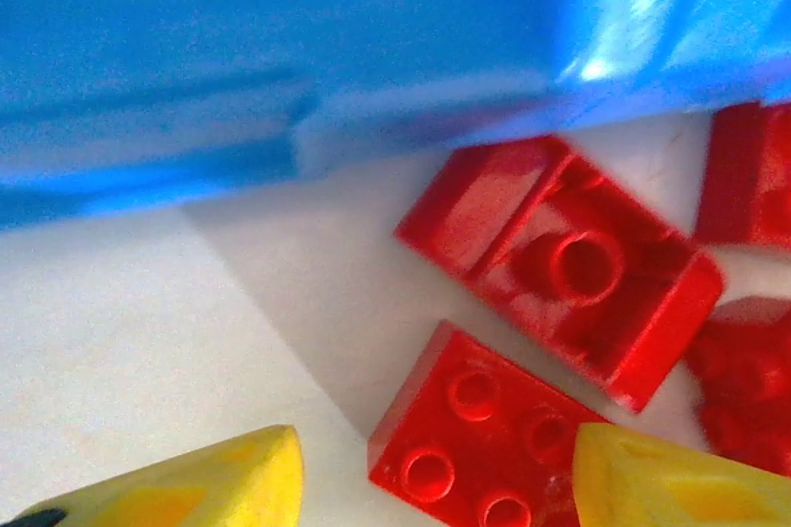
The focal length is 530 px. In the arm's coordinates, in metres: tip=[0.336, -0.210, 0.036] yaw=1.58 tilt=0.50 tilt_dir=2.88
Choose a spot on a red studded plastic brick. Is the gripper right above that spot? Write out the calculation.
Red studded plastic brick: at (472, 444)
Going straight down, the gripper lands at: (435, 451)
Gap right in the picture ≈ 0.007 m
Gap up in the picture ≈ 0.001 m
Picture right, in the arm's axes = (cos(yaw), sin(yaw)) = (cos(1.58), sin(1.58)) = (-0.009, 1.000)
Picture up, in the arm's axes = (-sin(yaw), cos(yaw)) = (-1.000, -0.009)
Move = gap right × picture right + gap up × picture up = 0.007 × (-0.009, 1.000) + 0.001 × (-1.000, -0.009) = (-0.001, 0.007) m
New position = tip + move = (0.336, -0.210) + (-0.001, 0.007) = (0.335, -0.203) m
Length of the move = √((-0.001)² + 0.007²) = 0.007 m
Lined up (within 0.02 m)? 0.007 < 0.02, so yes
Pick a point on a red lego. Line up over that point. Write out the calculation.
Red lego: at (778, 191)
Going straight down, the gripper lands at: (435, 451)
Gap right in the picture ≈ 0.067 m
Gap up in the picture ≈ 0.046 m
Picture right, in the arm's axes = (cos(yaw), sin(yaw)) = (cos(1.58), sin(1.58)) = (-0.009, 1.000)
Picture up, in the arm's axes = (-sin(yaw), cos(yaw)) = (-1.000, -0.009)
Move = gap right × picture right + gap up × picture up = 0.067 × (-0.009, 1.000) + 0.046 × (-1.000, -0.009) = (-0.047, 0.067) m
New position = tip + move = (0.336, -0.210) + (-0.047, 0.067) = (0.289, -0.143) m
Length of the move = √((-0.047)² + 0.067²) = 0.082 m
Lined up before moving (within 0.02 m)? 0.082 ≥ 0.02, so no
